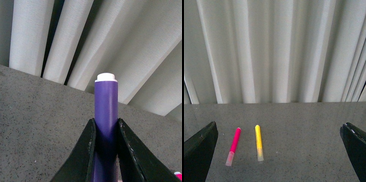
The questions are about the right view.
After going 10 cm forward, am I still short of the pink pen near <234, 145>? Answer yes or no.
yes

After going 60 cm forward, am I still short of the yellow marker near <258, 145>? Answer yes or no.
no

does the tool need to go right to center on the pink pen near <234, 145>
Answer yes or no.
no

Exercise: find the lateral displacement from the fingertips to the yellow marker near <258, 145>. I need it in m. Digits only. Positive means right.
-0.025

